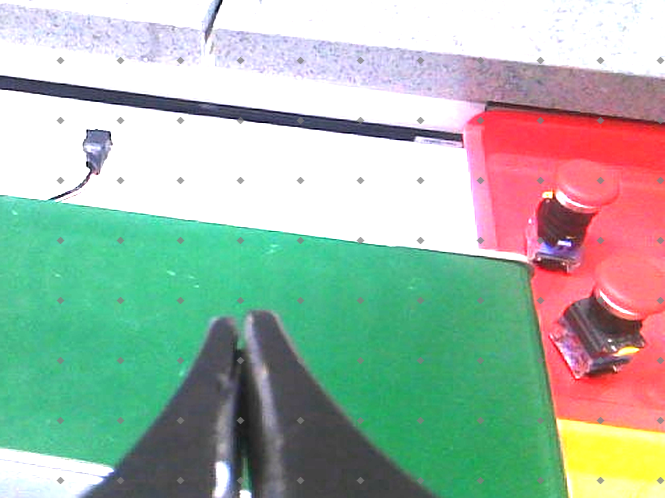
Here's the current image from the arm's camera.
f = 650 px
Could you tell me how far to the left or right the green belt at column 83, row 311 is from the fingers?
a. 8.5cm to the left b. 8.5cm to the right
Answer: a
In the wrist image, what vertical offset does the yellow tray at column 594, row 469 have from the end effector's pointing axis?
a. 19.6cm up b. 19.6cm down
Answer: b
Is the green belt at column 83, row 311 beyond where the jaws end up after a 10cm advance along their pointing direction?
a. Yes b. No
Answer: a
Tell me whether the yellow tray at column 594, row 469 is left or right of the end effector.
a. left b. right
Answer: b
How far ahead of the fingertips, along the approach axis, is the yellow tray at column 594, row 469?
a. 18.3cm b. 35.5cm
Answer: a
